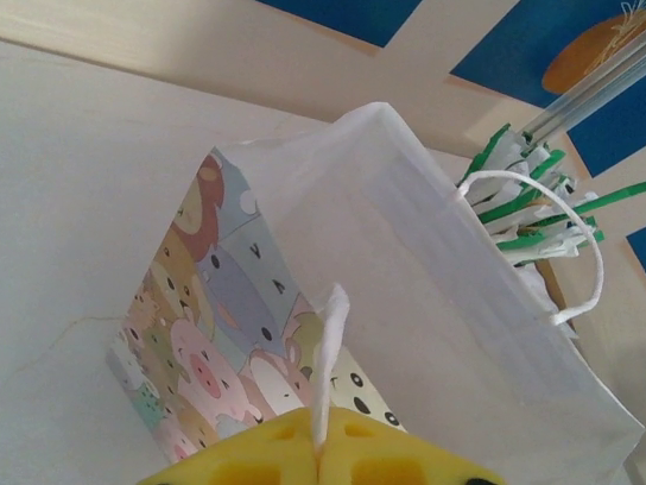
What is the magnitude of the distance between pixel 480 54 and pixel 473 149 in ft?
0.811

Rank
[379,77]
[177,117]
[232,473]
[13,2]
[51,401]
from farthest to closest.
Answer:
[379,77], [177,117], [13,2], [51,401], [232,473]

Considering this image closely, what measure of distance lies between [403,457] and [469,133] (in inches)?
32.20

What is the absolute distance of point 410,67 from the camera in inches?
25.21

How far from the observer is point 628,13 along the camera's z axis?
25.80 inches

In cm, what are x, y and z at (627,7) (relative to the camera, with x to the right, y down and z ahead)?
(41.1, -31.6, 64.5)

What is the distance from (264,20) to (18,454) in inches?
18.22

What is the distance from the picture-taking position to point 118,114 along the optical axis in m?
0.483

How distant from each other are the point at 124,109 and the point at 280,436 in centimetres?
49.0

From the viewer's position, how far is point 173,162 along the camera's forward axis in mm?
492

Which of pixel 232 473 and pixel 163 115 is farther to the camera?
pixel 163 115

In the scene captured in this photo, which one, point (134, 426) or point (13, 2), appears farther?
point (13, 2)

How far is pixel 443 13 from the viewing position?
57.3 cm

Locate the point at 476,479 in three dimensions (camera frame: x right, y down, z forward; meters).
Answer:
(0.021, 0.032, 0.063)

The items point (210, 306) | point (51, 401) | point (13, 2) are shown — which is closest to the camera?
point (210, 306)

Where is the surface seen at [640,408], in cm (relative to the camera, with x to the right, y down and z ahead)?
(48.1, 25.1, 70.2)

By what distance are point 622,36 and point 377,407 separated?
2.510 ft

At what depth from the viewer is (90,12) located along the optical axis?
1.500 ft

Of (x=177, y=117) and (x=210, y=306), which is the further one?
(x=177, y=117)

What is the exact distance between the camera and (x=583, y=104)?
786 mm

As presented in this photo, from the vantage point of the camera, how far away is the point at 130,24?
1.572ft

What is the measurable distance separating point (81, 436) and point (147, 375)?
91 mm

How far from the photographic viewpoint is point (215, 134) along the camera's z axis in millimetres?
543
